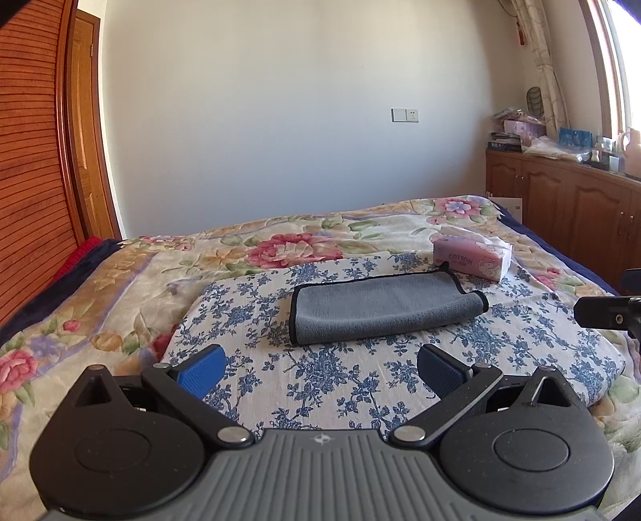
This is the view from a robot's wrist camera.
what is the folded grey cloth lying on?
it's lying on a white cloth with a blue flower pattern.
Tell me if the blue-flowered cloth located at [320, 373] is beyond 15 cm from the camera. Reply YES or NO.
YES.
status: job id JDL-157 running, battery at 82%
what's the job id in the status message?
the job id is JDL-157.
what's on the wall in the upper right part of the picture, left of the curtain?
a white switch or socket plate
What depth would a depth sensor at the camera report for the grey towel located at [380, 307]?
47 cm.
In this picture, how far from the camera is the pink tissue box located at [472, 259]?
53 cm.
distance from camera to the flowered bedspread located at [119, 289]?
61 cm.
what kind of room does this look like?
a bedroom
